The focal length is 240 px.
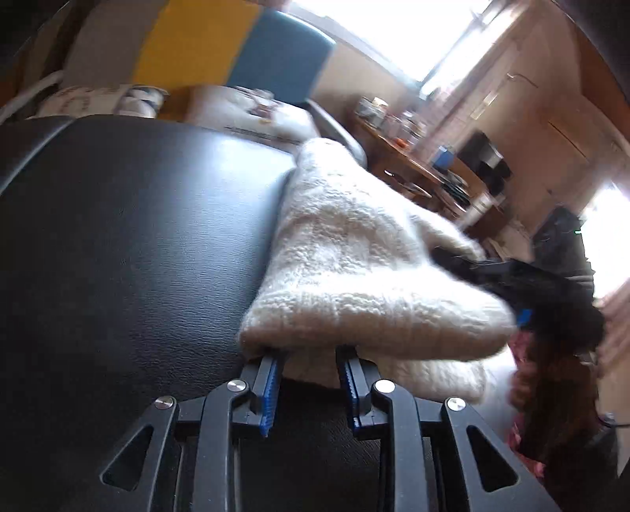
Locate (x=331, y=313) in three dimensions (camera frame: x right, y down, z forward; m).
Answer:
(0.009, 0.017, 0.103)

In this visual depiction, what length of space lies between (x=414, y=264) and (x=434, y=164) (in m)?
1.85

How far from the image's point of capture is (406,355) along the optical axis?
111 millimetres

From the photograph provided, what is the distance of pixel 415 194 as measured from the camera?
123.4 centimetres

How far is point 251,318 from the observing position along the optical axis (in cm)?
10.7

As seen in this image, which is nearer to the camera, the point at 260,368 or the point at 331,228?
the point at 260,368

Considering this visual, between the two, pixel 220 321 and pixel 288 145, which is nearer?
pixel 220 321

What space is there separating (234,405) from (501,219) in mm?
2968

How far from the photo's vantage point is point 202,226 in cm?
19.6

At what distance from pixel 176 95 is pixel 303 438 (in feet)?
3.44

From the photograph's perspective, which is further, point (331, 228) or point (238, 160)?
point (238, 160)

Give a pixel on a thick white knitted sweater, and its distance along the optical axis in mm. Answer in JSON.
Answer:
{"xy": [354, 252], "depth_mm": 141}

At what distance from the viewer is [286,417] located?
13.5 cm

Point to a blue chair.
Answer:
(284, 59)

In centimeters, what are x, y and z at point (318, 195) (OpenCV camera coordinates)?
(0.6, -5.7, 17.0)

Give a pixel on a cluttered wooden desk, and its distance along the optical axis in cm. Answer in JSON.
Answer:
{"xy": [406, 158], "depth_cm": 100.6}

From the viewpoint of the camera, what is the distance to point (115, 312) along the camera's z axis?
11.8 centimetres

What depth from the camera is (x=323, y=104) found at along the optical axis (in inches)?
44.98

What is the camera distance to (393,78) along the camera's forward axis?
1.10 m

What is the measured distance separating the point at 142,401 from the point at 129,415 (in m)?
0.01
